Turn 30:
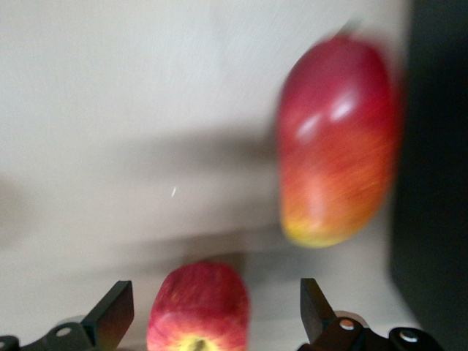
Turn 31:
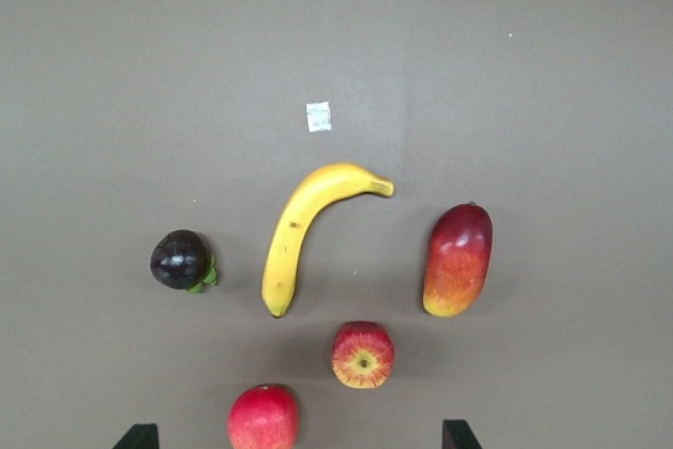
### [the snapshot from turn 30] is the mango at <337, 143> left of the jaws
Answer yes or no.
no

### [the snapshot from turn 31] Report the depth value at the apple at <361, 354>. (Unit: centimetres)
about 48.6 cm

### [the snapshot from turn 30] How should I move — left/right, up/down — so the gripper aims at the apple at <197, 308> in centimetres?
left 1.2 cm, down 1.1 cm

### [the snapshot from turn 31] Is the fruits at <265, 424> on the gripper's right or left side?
left

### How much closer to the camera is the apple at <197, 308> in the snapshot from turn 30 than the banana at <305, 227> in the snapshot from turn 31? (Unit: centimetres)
33.8 cm

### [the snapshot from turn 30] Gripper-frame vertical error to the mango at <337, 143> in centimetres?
up 8.1 cm

